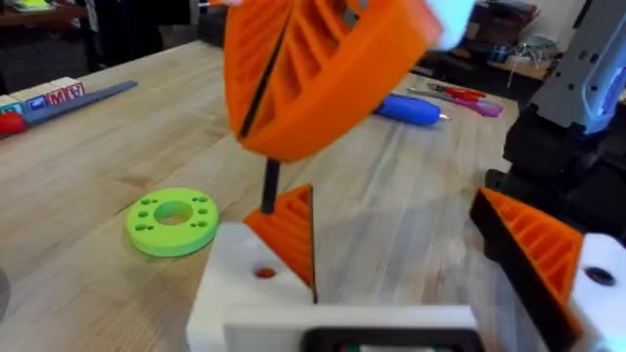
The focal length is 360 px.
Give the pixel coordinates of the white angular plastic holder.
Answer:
[230,292]

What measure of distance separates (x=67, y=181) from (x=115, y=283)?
0.17 metres

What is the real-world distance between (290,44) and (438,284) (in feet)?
1.10

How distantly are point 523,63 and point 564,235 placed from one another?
192.4 cm

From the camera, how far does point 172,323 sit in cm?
29.3

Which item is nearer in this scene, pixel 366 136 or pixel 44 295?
pixel 44 295

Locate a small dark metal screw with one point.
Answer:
(269,186)

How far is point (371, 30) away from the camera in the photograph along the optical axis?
0.08 metres

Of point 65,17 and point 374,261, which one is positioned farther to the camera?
point 65,17

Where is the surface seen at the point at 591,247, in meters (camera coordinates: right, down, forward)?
(0.094, 0.023, 0.120)

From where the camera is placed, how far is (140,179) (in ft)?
1.42

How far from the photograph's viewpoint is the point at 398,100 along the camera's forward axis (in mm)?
646

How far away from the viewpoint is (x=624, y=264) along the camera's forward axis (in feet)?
0.38

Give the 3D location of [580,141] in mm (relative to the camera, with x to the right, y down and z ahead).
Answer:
(278, -39, 366)

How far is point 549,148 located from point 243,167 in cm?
36.1

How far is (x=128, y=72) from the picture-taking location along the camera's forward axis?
2.211ft

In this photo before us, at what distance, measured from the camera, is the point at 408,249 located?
15.72 inches

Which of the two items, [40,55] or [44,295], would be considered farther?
[40,55]

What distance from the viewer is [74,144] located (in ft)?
1.55
